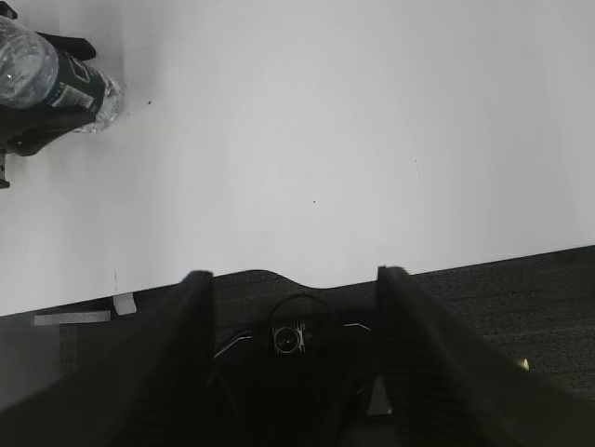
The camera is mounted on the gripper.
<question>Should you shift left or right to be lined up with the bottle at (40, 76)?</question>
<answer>left</answer>
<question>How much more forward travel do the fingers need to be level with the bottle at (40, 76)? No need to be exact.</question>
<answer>23 centimetres</answer>
